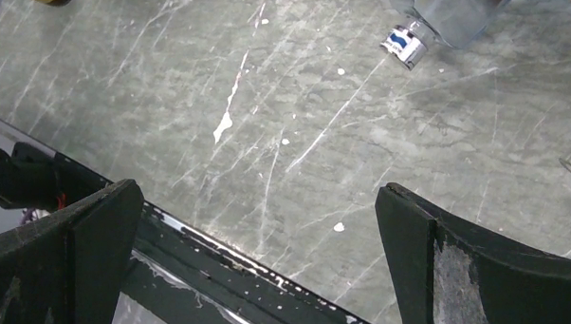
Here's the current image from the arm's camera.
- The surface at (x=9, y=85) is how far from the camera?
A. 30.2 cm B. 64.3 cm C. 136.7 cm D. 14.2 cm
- B. 64.3 cm
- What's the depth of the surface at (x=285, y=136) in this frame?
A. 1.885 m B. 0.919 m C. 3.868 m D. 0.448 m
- D. 0.448 m
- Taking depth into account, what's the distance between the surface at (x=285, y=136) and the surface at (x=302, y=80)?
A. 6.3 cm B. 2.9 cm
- A. 6.3 cm
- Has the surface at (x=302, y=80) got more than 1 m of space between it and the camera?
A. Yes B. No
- B. No
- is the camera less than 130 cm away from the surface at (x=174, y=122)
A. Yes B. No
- A. Yes
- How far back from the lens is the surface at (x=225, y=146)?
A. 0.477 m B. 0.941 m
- A. 0.477 m
